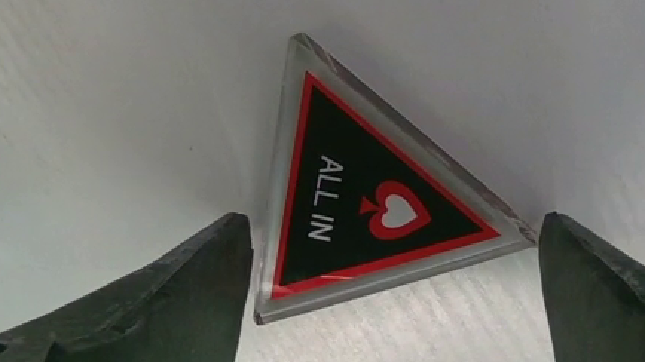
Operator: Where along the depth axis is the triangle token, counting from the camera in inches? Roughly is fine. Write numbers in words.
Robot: Six inches
